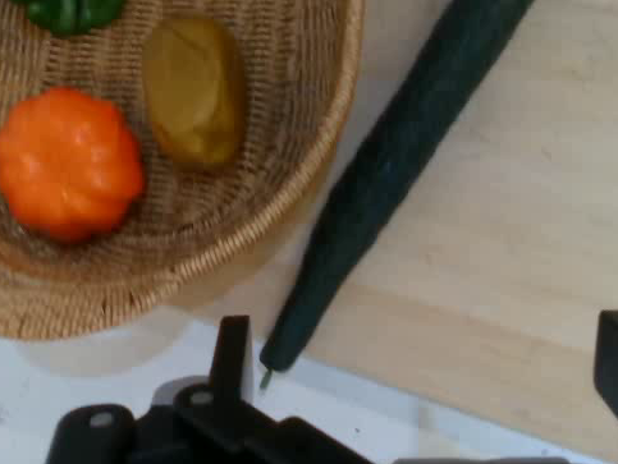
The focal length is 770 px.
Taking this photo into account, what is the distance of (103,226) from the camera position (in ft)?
1.40

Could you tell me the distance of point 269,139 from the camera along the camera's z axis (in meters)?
0.45

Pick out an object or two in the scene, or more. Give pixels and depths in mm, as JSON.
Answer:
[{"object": "cucumber", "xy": [429, 128], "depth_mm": 417}, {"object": "brown potato", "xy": [195, 90], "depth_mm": 404}, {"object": "basket", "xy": [317, 162], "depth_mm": 369}, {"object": "orange pumpkin", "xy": [69, 162], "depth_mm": 407}]

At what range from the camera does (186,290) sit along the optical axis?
454mm

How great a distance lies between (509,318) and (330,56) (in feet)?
0.58

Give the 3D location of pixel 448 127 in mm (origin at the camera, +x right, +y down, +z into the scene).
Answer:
(76, -58, 427)

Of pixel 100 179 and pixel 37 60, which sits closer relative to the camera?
pixel 100 179

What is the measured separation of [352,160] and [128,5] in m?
0.19

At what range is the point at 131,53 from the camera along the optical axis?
1.589ft

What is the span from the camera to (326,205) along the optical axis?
0.43 m

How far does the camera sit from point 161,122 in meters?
0.40

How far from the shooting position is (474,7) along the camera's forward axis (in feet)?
1.40

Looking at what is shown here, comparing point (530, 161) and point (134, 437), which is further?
point (530, 161)

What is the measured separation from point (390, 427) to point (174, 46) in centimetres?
23.3

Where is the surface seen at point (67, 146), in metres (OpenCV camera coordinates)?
(-0.129, -0.046, 0.406)

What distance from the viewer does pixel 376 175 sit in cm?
41.0

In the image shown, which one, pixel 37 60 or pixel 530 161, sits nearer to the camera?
pixel 530 161

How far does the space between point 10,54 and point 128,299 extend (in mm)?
214
